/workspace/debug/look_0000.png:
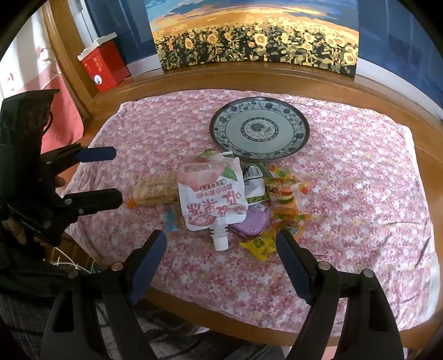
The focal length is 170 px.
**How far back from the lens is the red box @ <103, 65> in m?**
0.376

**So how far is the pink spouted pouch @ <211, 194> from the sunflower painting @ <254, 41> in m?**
0.340

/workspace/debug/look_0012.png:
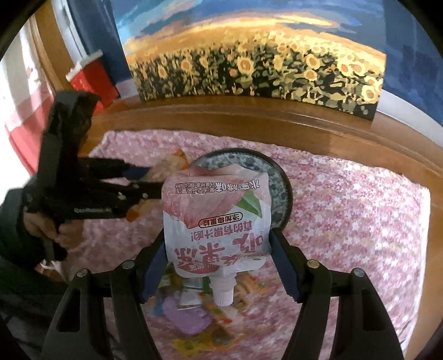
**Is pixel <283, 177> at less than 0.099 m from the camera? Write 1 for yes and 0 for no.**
0

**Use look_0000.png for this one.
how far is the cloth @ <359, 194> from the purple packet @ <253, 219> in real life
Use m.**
0.163

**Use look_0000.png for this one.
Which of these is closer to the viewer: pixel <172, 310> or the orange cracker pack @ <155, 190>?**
pixel <172, 310>

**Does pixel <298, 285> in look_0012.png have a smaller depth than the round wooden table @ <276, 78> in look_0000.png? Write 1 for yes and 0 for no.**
1

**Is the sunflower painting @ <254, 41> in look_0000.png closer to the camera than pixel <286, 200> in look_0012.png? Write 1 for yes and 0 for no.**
0

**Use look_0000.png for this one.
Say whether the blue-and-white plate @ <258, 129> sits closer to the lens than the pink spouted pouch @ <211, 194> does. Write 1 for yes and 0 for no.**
0

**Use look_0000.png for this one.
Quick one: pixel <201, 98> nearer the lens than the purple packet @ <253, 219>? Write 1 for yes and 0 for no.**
0

